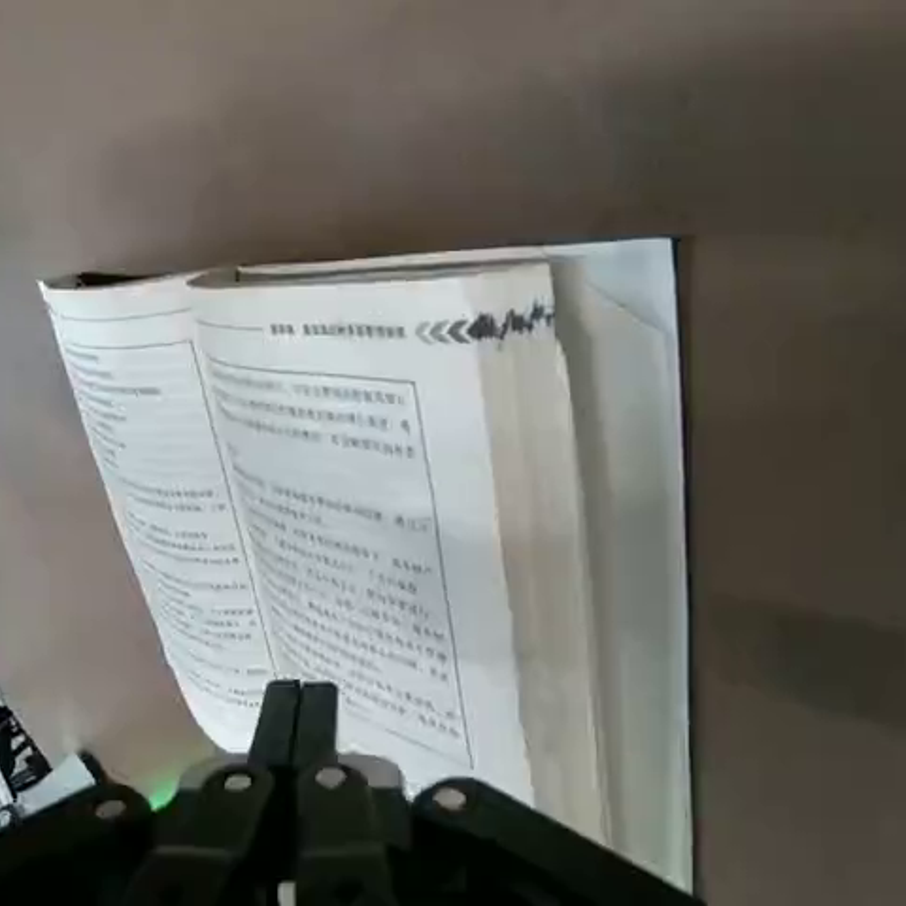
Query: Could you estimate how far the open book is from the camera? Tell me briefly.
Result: Close to 17.8cm.
